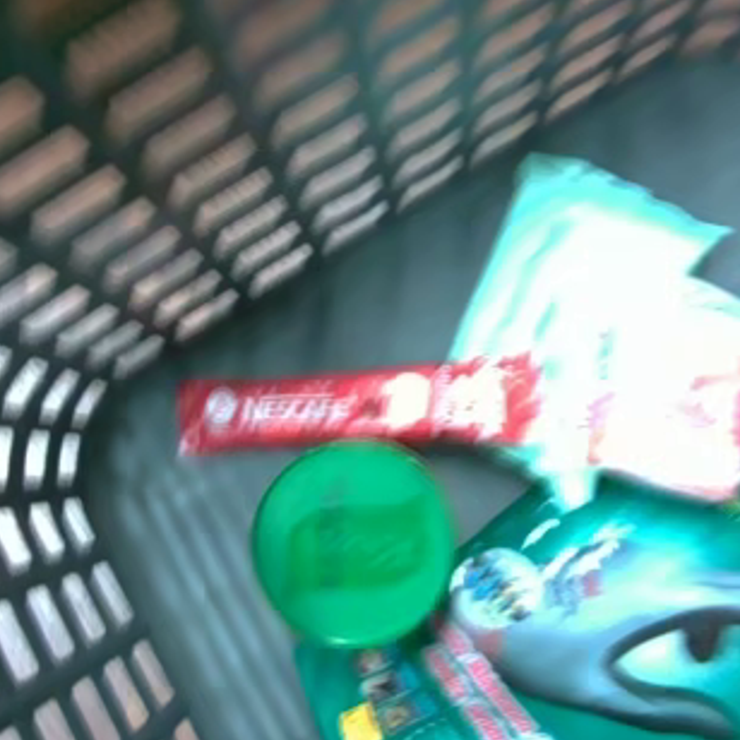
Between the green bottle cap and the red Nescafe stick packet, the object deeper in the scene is the red Nescafe stick packet.
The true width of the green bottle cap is 63 millimetres.
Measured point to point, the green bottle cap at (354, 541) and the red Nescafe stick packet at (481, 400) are 84 millimetres apart.
